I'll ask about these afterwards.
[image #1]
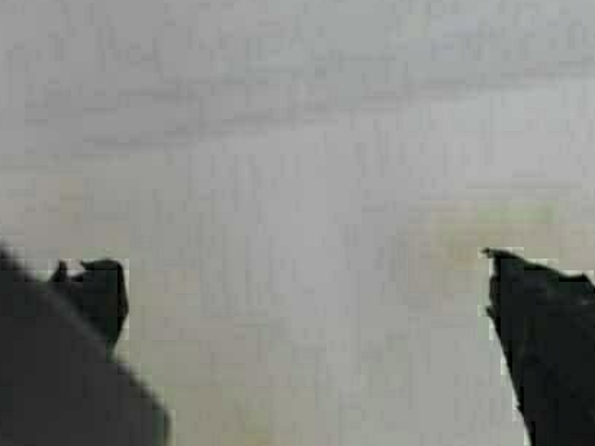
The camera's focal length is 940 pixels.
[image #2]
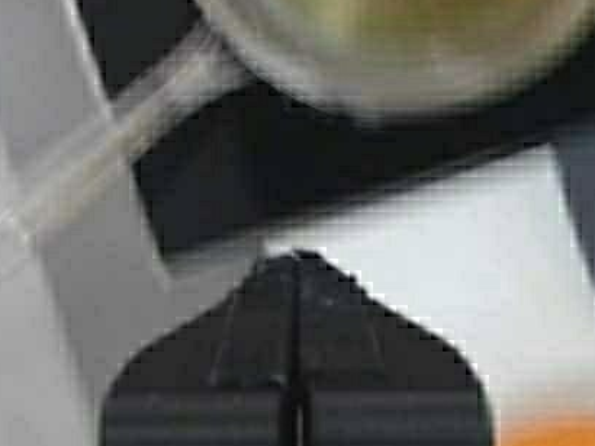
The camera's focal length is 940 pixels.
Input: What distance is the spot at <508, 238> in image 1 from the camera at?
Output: 8.8 inches.
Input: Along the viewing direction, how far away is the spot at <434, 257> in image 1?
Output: 8.7 inches.
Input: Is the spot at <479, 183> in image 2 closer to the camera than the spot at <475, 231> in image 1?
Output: No.
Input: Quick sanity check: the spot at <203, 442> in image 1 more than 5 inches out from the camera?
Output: Yes.
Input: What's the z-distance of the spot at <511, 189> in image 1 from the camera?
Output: 9.0 inches.
